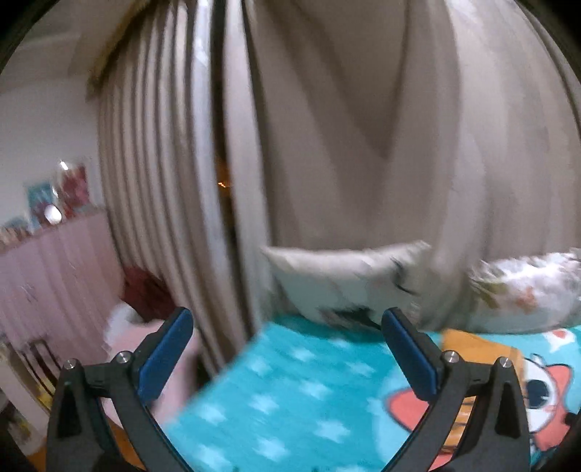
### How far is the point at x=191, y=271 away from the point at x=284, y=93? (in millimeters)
approximately 750 mm

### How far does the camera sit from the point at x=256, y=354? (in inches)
approximately 20 in

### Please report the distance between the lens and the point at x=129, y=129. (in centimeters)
approximately 85 cm

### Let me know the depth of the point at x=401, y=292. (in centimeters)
approximately 45 cm

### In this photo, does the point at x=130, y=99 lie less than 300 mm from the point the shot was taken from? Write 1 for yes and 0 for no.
0

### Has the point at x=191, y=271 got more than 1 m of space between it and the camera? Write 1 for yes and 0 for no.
0

